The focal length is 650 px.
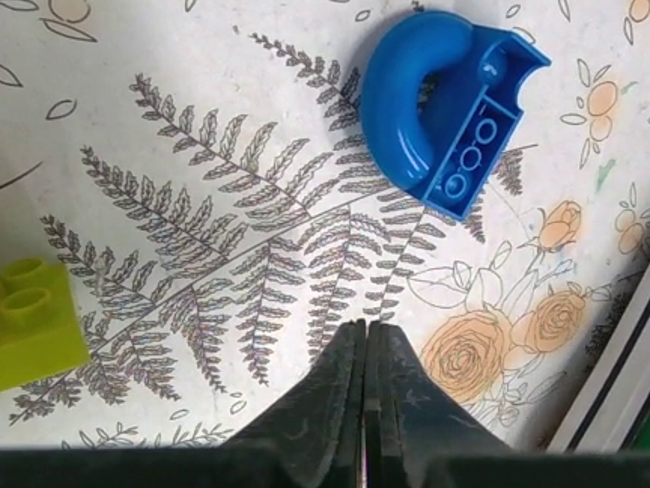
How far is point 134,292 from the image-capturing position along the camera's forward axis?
166 mm

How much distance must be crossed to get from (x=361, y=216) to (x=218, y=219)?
1.61 inches

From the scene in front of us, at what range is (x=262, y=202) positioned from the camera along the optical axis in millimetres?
171

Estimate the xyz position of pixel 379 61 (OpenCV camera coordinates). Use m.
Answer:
(0.014, -0.045, 0.159)

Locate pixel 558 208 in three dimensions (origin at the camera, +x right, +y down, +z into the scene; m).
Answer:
(0.080, -0.012, 0.214)

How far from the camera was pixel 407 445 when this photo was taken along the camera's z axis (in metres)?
0.076

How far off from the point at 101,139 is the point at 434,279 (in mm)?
106

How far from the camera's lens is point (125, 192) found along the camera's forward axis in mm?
156

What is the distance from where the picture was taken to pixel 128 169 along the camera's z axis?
0.507 feet

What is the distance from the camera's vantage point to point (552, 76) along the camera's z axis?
19.2 cm

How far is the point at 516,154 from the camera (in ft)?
0.650

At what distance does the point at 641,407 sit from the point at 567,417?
0.101ft

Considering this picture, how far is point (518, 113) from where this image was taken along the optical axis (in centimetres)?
16.6

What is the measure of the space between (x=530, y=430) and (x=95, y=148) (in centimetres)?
19.6

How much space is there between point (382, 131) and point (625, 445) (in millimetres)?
155

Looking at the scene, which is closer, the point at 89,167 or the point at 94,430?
the point at 89,167

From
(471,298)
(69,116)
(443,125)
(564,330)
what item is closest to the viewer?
(69,116)

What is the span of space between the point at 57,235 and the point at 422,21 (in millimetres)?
101

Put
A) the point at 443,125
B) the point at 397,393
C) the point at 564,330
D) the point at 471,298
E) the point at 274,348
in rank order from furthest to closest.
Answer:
1. the point at 564,330
2. the point at 471,298
3. the point at 274,348
4. the point at 443,125
5. the point at 397,393

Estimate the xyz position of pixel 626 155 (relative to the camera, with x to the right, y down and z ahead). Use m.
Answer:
(0.106, -0.031, 0.218)

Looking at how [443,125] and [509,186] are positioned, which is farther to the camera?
[509,186]

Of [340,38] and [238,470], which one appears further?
[340,38]

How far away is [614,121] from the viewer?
210 mm
